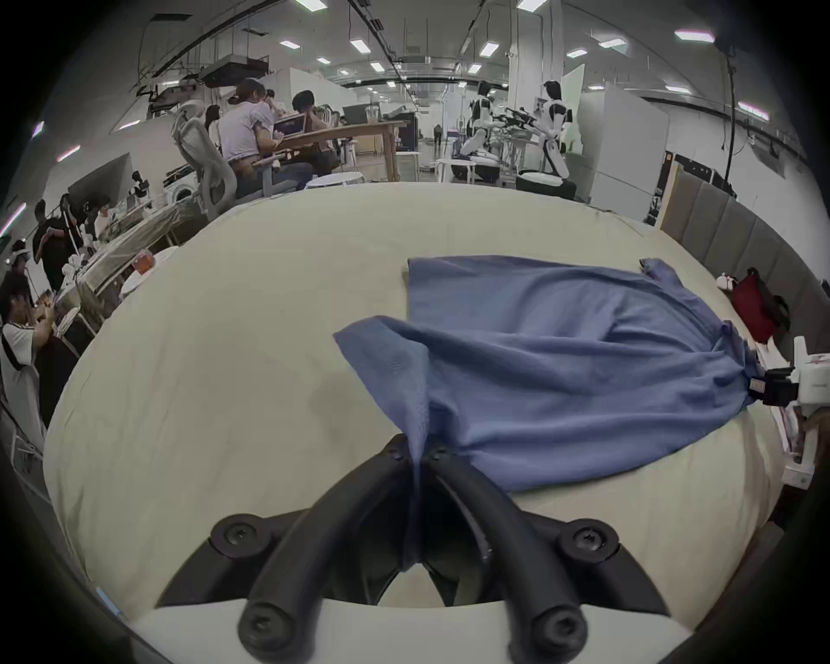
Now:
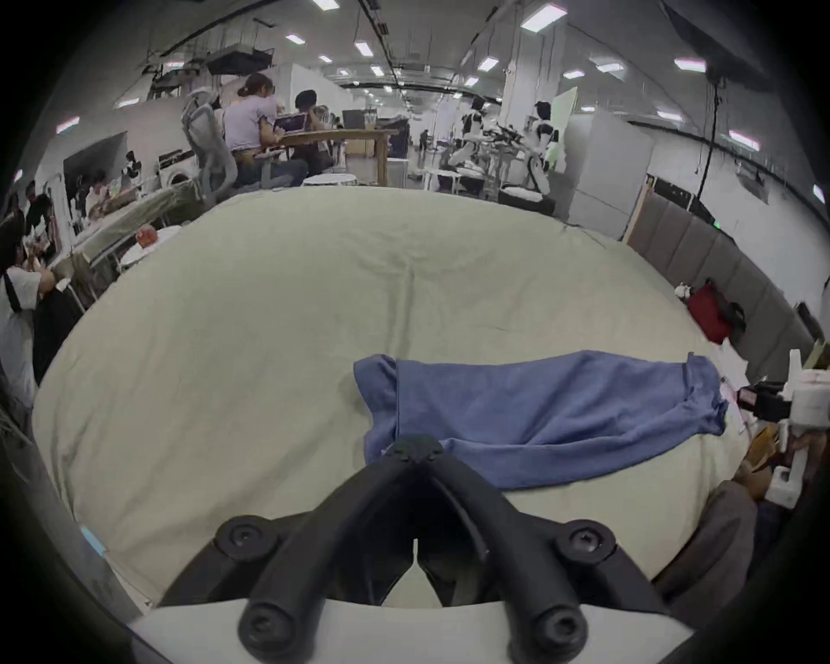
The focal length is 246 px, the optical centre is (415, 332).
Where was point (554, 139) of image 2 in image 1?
[568, 119]
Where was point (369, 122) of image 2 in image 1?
[371, 116]
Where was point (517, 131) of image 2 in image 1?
[529, 113]
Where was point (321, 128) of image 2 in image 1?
[323, 127]
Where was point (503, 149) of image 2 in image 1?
[516, 134]
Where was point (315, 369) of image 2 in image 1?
[285, 467]
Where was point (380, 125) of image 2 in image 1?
[385, 118]
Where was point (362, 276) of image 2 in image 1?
[354, 307]
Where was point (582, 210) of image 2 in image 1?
[604, 193]
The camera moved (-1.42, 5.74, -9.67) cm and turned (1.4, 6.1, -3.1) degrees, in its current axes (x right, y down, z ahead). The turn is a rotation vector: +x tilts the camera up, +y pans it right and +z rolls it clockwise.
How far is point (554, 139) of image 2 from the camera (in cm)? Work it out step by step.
Match in image 1: (568, 119)
Lens distortion: too large to triangulate
Depth by eye ≈ 196.7 cm
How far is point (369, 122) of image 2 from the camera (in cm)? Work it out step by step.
Match in image 1: (371, 116)
Lens distortion: too large to triangulate
Depth by eye ≈ 130.6 cm
